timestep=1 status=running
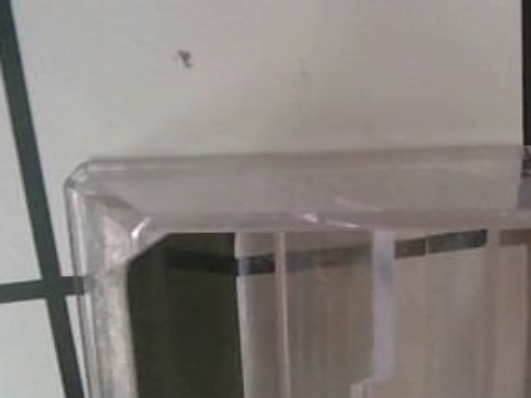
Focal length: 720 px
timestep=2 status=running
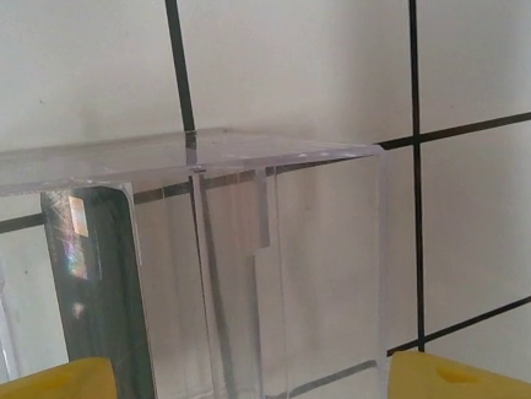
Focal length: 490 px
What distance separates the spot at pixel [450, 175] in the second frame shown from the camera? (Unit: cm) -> Looks like 23 cm.
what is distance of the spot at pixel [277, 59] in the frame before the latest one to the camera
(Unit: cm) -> 14 cm from the camera.
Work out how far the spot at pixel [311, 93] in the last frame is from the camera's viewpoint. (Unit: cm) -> 19 cm or so.
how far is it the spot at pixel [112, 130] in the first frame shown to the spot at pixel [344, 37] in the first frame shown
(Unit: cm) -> Just about 5 cm.
